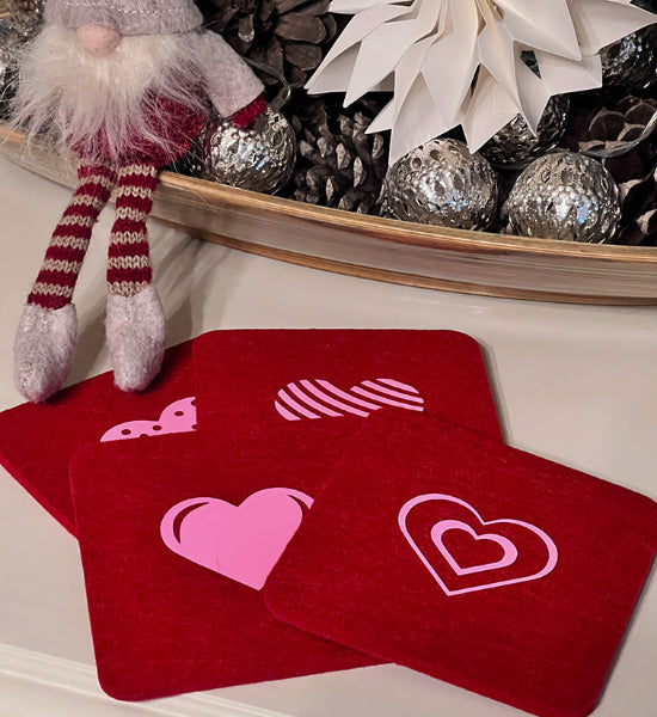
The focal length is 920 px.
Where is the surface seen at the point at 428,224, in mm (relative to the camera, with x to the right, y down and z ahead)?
(58, -78, 537)

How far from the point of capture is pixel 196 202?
56 cm

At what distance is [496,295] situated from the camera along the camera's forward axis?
1.96 feet

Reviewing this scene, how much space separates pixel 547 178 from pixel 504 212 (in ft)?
0.13

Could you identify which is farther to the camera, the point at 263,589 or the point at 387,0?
the point at 387,0

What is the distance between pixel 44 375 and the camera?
0.49m

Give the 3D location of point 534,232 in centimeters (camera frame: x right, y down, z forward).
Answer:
(12, -7, 53)

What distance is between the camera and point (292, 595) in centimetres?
41

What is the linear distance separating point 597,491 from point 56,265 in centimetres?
31

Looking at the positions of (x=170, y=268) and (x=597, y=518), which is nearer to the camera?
(x=597, y=518)

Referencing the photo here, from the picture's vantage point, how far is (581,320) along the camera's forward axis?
22.9 inches

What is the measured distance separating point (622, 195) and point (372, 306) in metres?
0.17

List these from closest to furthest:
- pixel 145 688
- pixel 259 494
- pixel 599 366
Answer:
pixel 145 688, pixel 259 494, pixel 599 366

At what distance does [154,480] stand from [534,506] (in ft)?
0.62

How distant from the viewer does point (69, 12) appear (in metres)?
0.49

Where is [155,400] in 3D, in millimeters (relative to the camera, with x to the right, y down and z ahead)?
(-96, 24, 515)

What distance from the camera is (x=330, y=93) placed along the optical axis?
2.05 feet

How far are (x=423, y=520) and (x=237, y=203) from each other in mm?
215

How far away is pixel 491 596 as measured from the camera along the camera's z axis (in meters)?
0.42

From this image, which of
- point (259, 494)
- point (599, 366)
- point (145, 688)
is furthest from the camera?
point (599, 366)

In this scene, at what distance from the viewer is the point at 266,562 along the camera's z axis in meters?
0.43

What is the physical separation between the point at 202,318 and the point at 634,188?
0.90ft

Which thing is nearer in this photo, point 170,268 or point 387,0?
point 387,0
